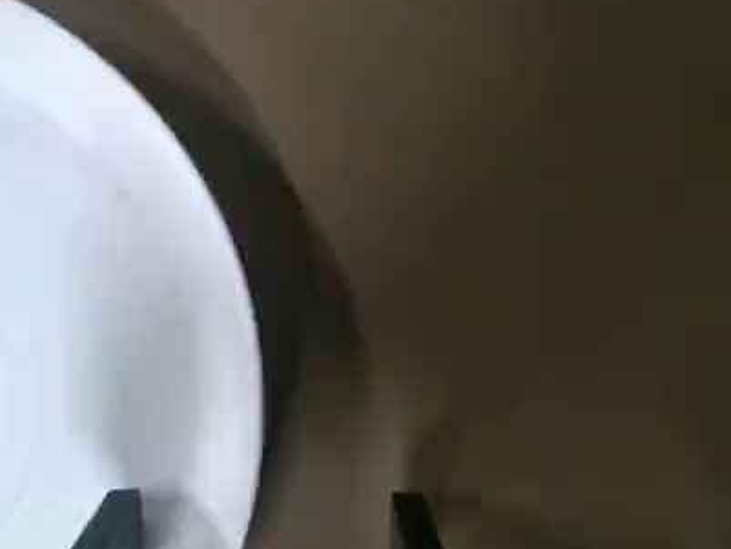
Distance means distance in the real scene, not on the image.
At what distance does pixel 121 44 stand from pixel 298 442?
0.099 metres

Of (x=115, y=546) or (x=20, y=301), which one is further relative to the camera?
(x=20, y=301)

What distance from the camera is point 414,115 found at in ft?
0.546

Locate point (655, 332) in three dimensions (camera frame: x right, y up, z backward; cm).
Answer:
(6.9, -1.4, -17.4)

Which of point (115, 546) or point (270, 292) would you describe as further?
point (270, 292)

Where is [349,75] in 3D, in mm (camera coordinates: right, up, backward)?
(-4, 46, -164)

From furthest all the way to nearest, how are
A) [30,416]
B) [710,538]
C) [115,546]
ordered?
[710,538] → [30,416] → [115,546]

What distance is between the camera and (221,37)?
160 millimetres

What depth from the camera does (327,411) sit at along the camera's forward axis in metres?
0.162

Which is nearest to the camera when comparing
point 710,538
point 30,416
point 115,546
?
point 115,546

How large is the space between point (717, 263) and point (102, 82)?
148 mm

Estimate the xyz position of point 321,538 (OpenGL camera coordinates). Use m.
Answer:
(-0.010, -0.060, -0.161)

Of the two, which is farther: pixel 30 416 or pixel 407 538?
pixel 30 416

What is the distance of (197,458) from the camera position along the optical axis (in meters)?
0.147

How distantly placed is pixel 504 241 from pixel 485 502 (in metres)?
0.061

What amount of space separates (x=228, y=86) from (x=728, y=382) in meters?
0.138

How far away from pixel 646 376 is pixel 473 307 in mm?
45

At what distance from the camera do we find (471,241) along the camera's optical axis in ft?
0.549

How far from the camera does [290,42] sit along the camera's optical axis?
6.39 inches

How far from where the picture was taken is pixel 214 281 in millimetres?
144

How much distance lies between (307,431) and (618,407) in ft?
0.243

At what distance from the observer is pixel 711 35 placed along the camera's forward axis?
0.582 feet

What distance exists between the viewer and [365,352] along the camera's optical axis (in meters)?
0.163
